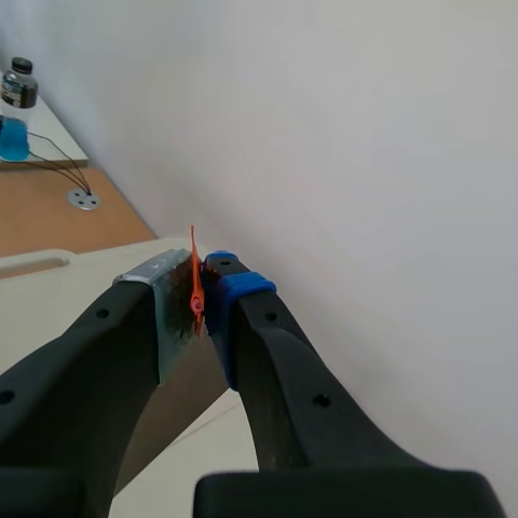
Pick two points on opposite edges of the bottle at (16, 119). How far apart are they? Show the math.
Physical size: about 22.3 cm
Edges: (13, 160), (22, 57)
Size in the image = sqrt((22 - 13)^2 + (160 - 57)^2) = 103 px
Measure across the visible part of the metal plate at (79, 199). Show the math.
Physical size: about 7.2 cm
Edges: (67, 195), (99, 204)
Size in the image = sqrt((99 - 67)^2 + (204 - 195)^2) = 33 px
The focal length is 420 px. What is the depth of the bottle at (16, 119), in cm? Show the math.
Distance = focal length * physical size / size in the image = 420 * 22.3 / 103 = 90.9 cm
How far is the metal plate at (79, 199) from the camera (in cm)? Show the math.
Distance = focal length * physical size / size in the image = 420 * 7.2 / 33 = 91.6 cm
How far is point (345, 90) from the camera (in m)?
0.60
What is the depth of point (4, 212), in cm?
84.1
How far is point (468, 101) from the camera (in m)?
0.50
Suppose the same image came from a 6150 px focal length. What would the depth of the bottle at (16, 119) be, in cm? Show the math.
Distance = focal length * physical size / size in the image = 6150 * 22.3 / 103 = 1331.5 cm
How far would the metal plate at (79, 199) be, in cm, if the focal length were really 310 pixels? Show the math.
Distance = focal length * physical size / size in the image = 310 * 7.2 / 33 = 67.6 cm
